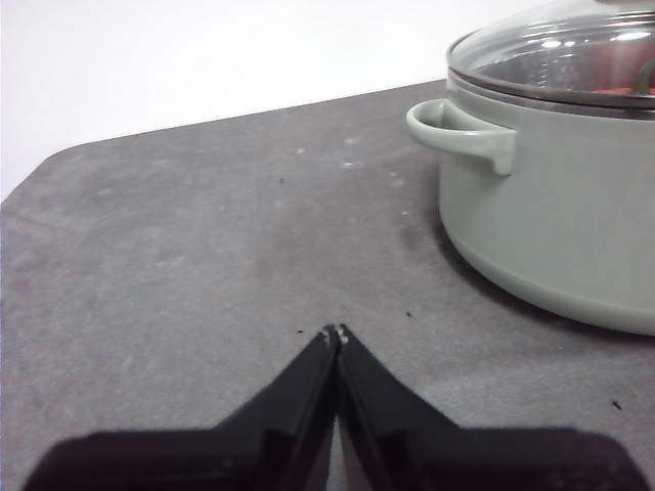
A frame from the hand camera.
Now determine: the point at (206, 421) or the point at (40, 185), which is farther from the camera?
the point at (40, 185)
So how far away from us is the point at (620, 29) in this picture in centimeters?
35.3 cm
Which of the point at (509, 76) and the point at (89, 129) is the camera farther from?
the point at (89, 129)
